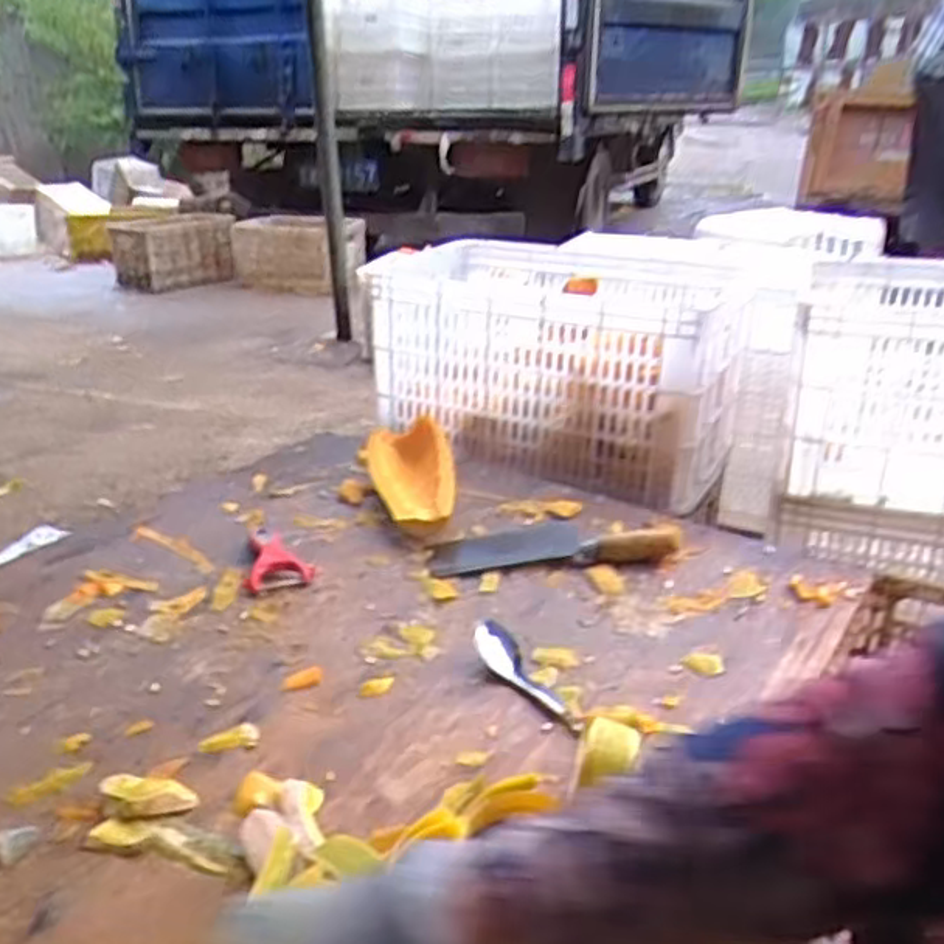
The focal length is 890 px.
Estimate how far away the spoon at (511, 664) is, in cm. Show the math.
Edges: (482, 620), (558, 717)
True span across the view ≈ 10.9 cm
Span in pixels = sqrt((558 - 482)^2 + (717 - 620)^2) = 123 px
Depth = focal length * true span / span in pixels = 890 * 10.9 / 123 = 78.9 cm
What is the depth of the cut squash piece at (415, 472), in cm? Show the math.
Edges: (423, 415), (423, 530)
True span across the view ≈ 14.4 cm
Span in pixels = 530 - 415 = 115 px
Depth = focal length * true span / span in pixels = 890 * 14.4 / 115 = 111.4 cm
